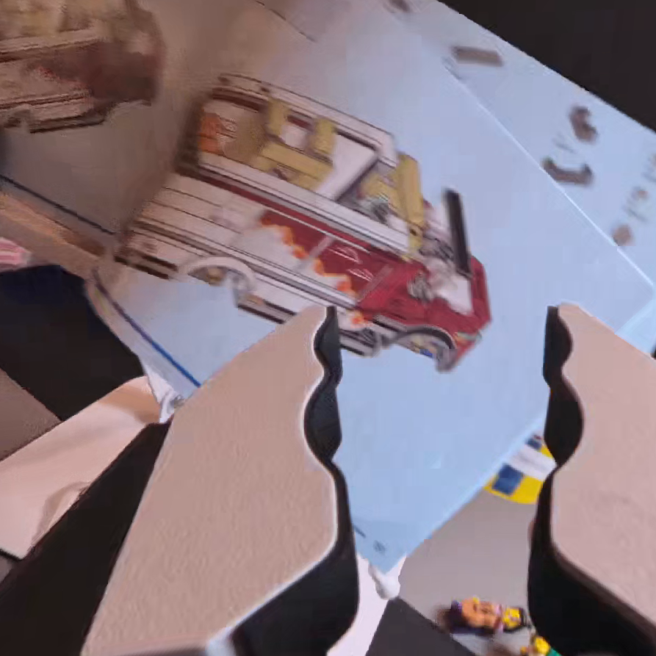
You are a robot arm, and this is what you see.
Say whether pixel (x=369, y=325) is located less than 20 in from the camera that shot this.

yep

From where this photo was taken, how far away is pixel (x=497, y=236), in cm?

18.7 cm

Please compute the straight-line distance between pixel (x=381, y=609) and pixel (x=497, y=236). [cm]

22.6 cm

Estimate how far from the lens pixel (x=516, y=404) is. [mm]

190 mm

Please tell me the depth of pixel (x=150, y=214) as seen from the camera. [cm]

21.3 cm

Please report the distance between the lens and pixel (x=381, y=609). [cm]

31.7 cm

